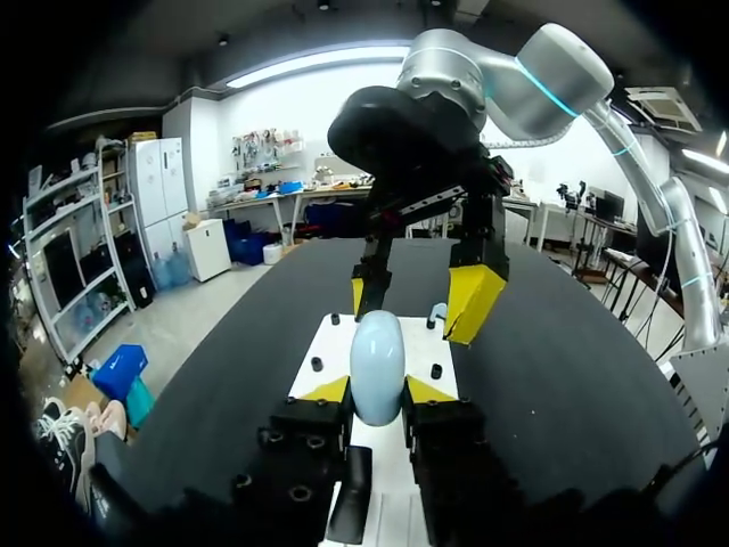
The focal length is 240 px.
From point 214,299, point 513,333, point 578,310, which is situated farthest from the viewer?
point 214,299

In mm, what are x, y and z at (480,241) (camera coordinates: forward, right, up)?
(105, 46, 22)

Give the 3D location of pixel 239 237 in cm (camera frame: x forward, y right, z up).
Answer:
(247.7, -168.8, 58.9)

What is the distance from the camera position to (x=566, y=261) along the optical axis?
2.584m

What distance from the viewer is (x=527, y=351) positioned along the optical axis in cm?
25.3

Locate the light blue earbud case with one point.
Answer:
(377, 356)

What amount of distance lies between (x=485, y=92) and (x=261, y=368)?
1.313 feet

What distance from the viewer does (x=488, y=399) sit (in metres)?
0.200

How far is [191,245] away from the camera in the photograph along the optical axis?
191.8 cm

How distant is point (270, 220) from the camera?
2.850 meters

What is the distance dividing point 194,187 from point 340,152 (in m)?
3.546

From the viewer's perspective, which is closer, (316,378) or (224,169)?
(316,378)

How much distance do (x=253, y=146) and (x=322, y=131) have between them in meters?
1.046

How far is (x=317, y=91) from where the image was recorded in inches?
89.73

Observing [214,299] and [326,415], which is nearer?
[326,415]

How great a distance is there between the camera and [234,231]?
8.234 ft

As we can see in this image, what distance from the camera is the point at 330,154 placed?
8.709ft

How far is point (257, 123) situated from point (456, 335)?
3.738m
